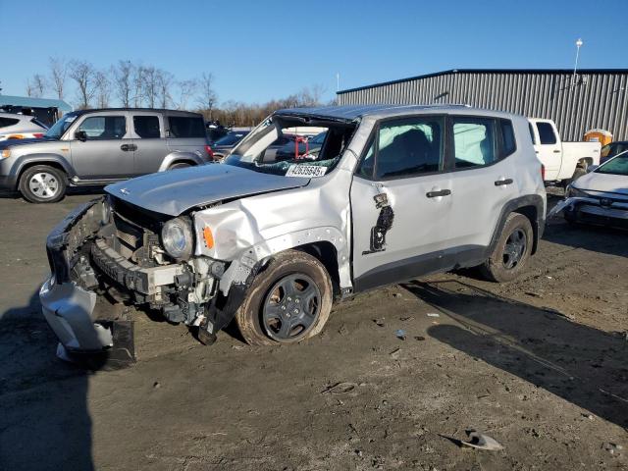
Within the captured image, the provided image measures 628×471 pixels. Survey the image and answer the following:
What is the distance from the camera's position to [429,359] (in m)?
4.05

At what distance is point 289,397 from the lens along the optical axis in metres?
3.45

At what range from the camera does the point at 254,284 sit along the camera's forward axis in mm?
3799

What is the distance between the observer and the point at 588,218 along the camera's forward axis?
8648mm

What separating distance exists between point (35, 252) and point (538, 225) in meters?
6.32

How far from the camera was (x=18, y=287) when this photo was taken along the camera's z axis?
548 cm

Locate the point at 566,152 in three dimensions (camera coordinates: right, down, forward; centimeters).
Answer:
(664, -218, 1373)

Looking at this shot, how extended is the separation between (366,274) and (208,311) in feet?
4.54

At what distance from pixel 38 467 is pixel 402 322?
3.06 meters

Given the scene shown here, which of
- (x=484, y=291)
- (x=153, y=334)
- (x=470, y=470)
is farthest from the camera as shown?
(x=484, y=291)

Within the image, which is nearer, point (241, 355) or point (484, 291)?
point (241, 355)

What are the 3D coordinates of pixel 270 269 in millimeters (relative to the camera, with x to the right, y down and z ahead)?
(-320, 248, 3822)

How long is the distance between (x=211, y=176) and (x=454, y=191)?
7.33 ft

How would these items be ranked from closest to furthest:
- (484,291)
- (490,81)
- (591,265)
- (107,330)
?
(107,330), (484,291), (591,265), (490,81)

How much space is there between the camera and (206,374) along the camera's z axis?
3.74 meters

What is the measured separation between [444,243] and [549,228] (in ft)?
17.7

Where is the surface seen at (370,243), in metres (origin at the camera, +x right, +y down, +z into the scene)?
(0.47, 0.07, 4.34)

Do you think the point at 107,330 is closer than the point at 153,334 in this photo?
Yes

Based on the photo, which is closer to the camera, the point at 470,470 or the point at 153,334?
the point at 470,470

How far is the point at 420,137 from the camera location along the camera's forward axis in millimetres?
4762

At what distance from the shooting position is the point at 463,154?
5.07 m

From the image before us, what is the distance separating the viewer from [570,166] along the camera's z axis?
1398 cm

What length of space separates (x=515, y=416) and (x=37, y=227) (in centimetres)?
797
